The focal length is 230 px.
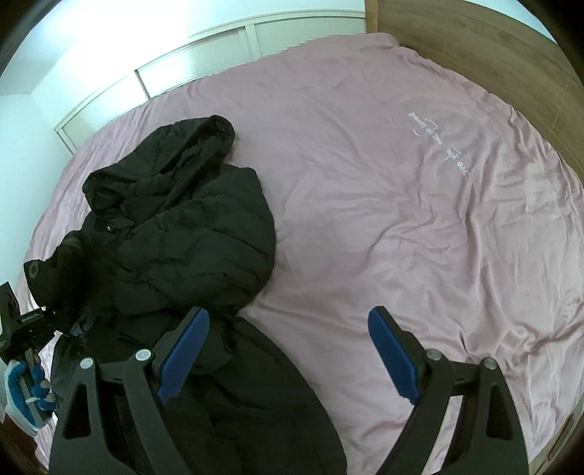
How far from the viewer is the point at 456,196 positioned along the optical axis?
315 millimetres

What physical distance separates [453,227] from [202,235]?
1.308ft

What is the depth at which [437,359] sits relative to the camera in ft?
0.211

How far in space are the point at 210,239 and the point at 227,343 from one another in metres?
0.138

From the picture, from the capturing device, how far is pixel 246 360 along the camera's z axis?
0.777 feet

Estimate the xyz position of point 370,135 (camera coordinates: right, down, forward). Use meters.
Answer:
(0.176, -0.239, 0.424)

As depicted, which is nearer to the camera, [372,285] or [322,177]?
[372,285]

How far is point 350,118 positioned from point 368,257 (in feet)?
1.150

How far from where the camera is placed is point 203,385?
233mm

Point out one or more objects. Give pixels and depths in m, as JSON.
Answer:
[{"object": "bed", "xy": [401, 227], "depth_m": 0.331}, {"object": "white louvred doors", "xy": [218, 59], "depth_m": 0.930}, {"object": "jacket", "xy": [190, 234], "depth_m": 0.302}]

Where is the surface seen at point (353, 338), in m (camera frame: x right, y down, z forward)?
(0.083, 0.119, 0.264)

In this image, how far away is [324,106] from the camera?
507mm

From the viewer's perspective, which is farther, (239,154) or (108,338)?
(239,154)

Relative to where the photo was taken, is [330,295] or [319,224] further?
[319,224]

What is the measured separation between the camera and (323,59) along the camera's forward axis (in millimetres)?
613

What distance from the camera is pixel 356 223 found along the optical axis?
0.348 m

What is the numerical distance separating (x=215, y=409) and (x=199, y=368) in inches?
2.38

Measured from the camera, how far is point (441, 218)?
32.0 centimetres
